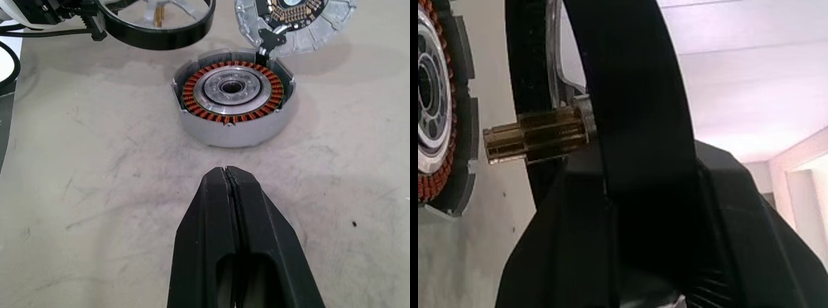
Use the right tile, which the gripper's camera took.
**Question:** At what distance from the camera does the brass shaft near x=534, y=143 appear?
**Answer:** 11.8 centimetres.

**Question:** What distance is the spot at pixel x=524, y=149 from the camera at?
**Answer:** 11.8 centimetres.

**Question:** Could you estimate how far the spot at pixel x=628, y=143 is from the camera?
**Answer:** 7.2 centimetres.

